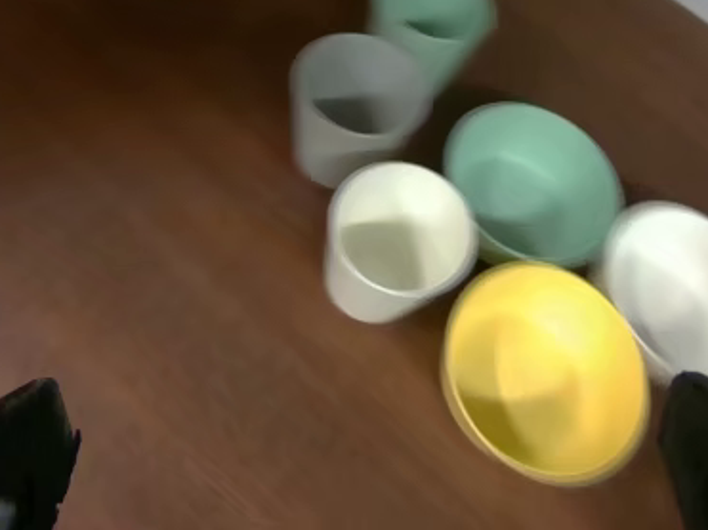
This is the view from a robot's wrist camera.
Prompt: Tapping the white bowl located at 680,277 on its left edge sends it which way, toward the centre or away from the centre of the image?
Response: away from the centre

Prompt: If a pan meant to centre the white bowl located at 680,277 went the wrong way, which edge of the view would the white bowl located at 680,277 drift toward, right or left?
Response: right

